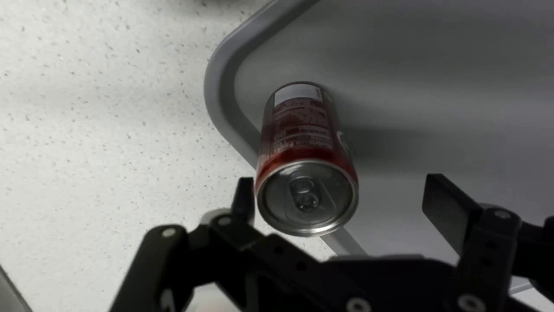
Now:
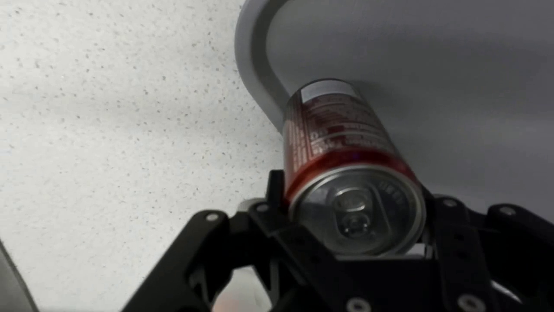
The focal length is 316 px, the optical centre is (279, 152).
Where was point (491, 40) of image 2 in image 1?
[441, 77]
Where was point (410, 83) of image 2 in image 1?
[371, 117]
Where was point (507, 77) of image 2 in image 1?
[460, 108]
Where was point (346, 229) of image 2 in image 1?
moved
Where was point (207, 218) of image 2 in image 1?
on the gripper
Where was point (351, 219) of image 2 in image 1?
moved
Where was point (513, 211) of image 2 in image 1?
on the gripper
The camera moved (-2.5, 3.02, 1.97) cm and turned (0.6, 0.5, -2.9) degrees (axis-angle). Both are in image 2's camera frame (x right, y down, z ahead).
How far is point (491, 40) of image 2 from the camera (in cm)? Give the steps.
Match in image 1: (441, 77)
Lens distortion: small
With the camera's turn undone = (441, 77) rotated by (-0.6, -0.5, 2.9) degrees = (441, 89)
Parallax in x = 441 - 491 = -50 px
Pixels from centre = 441 - 279 = 162 px
Depth = (focal length · move right - pixels from centre · move ahead) / parallax = (316 · (-2.5) - 162 · 1.97) / (-50) = (-790 - 319.14) / (-50) = -1109.14 / (-50) = 22.2 cm
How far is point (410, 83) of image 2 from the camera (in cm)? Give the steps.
Match in image 1: (371, 117)
Lens distortion: small
With the camera's turn undone = (371, 117) rotated by (-0.6, -0.5, 2.9) degrees = (369, 125)
Parallax in y = 125 - 83 = 42 px
Pixels from centre = 125 - 152 = -27 px
Depth = (focal length · move down - pixels from centre · move ahead) / parallax = (316 · 3.02 - (-27) · 1.97) / 42 = (954.32 - (-53.19)) / 42 = 1007.51 / 42 = 24.0 cm
